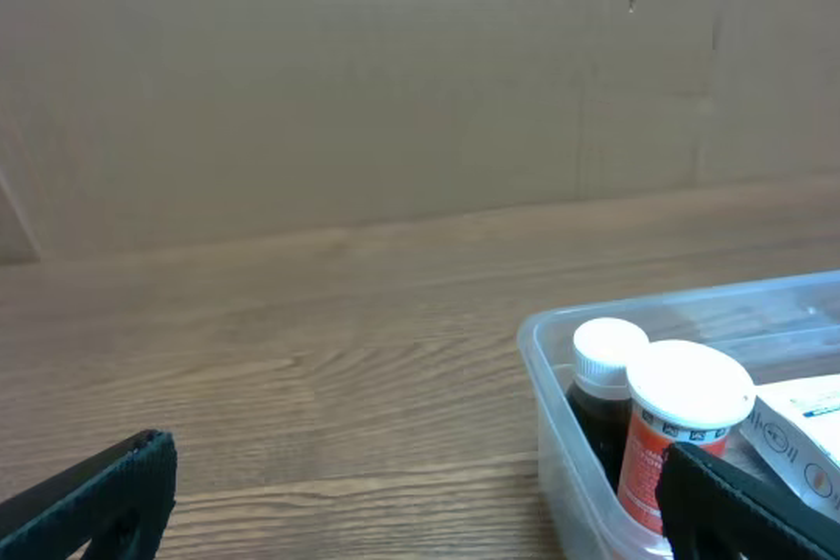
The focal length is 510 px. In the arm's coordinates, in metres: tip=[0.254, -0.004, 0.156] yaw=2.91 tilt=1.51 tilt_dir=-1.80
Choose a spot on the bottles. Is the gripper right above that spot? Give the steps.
Bottles: at (680, 408)
Where the gripper would land: below the image
Error right in the image: about 0.072 m
Error up in the image: about 0.039 m
Image right, in the arm's axes = (cos(yaw), sin(yaw)) = (cos(2.91), sin(2.91)) = (-0.973, 0.230)
Image up, in the arm's axes = (-sin(yaw), cos(yaw)) = (-0.230, -0.973)
Move = error right * image right + error up * image up = 0.072 * (-0.973, 0.230) + 0.039 * (-0.230, -0.973) = (-0.079, -0.021) m
Target = tip + move = (0.254, -0.004) + (-0.079, -0.021) = (0.175, -0.025) m
Length of the move = sqrt((-0.079)^2 + (-0.021)^2) = 0.082 m
Lined up (within 0.02 m)? 0.082 >= 0.02, so no
